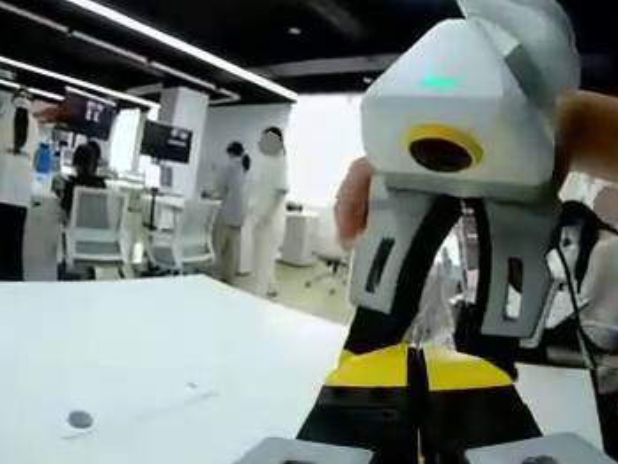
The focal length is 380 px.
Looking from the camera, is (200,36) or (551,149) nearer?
(551,149)

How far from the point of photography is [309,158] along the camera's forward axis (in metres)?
5.753

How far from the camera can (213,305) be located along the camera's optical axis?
3.226 ft

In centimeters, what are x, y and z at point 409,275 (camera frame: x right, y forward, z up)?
(4.4, 16.3, -2.0)

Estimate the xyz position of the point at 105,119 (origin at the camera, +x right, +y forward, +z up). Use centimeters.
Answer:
(-194.0, 297.9, 88.9)

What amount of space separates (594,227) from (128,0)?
14.143ft

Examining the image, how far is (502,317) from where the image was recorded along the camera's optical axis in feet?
0.442

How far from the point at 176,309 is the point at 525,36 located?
0.942 meters

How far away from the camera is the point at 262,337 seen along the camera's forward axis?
823 millimetres

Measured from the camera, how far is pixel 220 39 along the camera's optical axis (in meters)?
4.138

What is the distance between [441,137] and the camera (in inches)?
4.52

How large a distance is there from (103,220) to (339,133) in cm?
395.9

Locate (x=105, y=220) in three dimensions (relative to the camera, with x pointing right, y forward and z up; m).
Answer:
(-1.516, 2.465, 0.016)

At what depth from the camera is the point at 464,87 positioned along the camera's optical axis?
10.1 centimetres

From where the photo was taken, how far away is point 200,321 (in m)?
0.859

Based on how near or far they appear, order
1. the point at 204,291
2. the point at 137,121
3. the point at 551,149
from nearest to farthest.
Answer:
the point at 551,149 < the point at 204,291 < the point at 137,121

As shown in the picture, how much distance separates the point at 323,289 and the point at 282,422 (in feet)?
12.056

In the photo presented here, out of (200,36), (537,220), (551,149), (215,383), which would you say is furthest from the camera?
(200,36)

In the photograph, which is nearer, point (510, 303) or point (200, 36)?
point (510, 303)

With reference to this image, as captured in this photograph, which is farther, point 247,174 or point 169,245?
point 247,174

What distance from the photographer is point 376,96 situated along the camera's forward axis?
11.8cm

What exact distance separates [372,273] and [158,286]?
1.022 metres

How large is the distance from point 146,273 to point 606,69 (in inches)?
211.54
